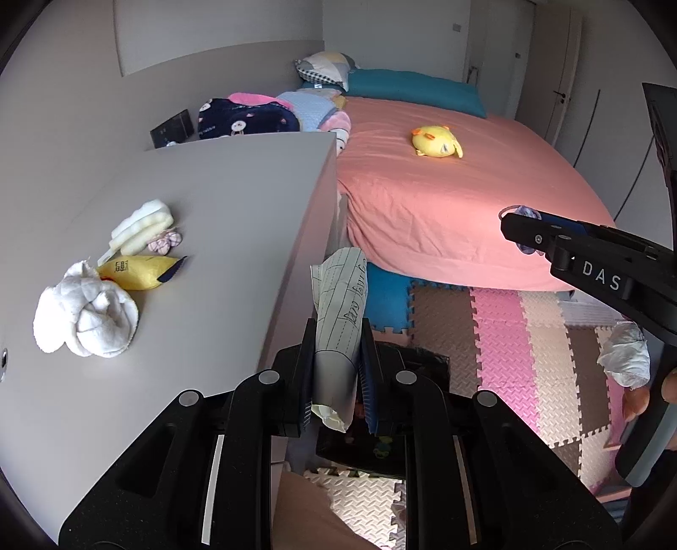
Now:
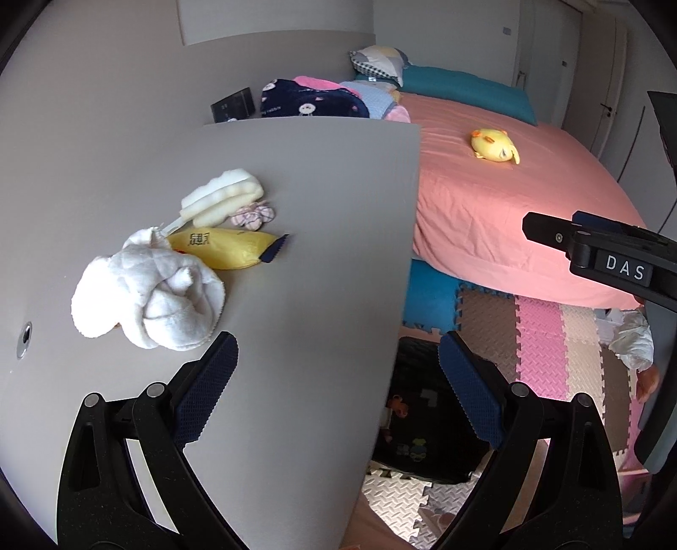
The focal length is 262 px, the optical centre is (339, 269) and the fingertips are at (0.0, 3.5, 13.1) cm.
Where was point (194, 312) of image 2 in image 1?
[113, 326]
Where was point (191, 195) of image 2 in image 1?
[118, 227]
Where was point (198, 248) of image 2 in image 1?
[120, 273]
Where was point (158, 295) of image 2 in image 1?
[85, 314]
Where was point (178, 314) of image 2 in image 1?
[99, 327]
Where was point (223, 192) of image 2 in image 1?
[140, 223]
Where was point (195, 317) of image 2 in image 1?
[113, 330]
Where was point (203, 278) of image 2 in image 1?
[119, 298]
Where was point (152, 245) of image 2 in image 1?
[84, 275]
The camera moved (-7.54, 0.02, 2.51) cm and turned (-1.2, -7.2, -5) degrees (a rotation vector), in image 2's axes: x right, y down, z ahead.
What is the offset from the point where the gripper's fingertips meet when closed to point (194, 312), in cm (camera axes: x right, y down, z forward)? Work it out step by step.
Same point in image 1: (113, 326)
Lens distortion: too large to triangulate
Estimated depth ≈ 14.5 cm
Right of the camera ≈ -9.2 cm
Down from the camera ≈ 2.7 cm
Offset = (right, down, depth) - fingertips = (-9.2, 2.7, 14.5) - (0.0, 3.5, 13.1) = (-9.2, -0.8, 1.4) cm
Would the fingertips close on that exact spot? no
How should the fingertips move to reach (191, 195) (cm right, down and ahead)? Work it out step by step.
Same point in image 1: (118, 227)
Lens distortion: too large to triangulate
Estimated depth ≈ 22.6 cm
Right of the camera ≈ -15.0 cm
Down from the camera ≈ -7.4 cm
Offset = (right, down, depth) - fingertips = (-15.0, -7.4, 22.6) - (0.0, 3.5, 13.1) = (-15.0, -10.9, 9.5) cm
Would the fingertips close on that exact spot? no
